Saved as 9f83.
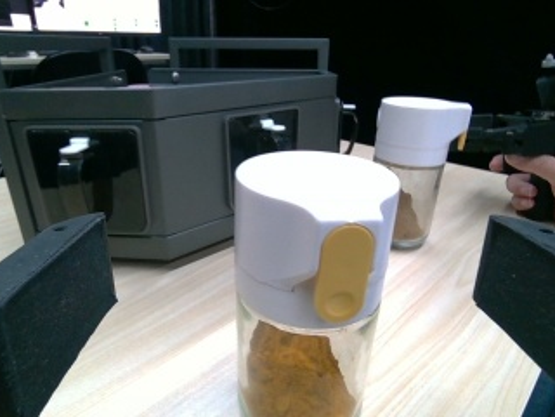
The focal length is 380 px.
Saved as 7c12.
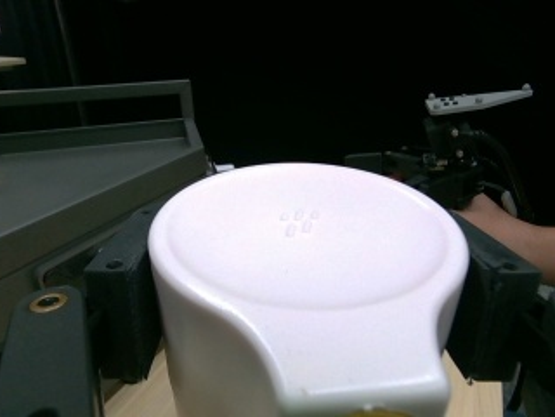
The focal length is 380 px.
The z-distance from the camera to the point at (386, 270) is 3 inches.
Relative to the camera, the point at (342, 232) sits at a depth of 3 inches.
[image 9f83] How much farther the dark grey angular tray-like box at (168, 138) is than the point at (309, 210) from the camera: 6 inches.
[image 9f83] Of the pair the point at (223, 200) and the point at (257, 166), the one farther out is the point at (223, 200).
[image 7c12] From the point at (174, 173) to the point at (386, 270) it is 9 inches.
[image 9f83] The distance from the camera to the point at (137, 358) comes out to 8 inches.
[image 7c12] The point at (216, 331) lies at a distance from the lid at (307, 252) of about 1 inch.
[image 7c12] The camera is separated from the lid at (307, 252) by 3 inches.
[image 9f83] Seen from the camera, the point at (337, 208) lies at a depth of 4 inches.
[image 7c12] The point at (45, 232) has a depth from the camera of 8 inches.
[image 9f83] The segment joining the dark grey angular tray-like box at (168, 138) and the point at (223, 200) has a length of 3 inches.
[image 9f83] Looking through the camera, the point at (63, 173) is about 10 inches away.
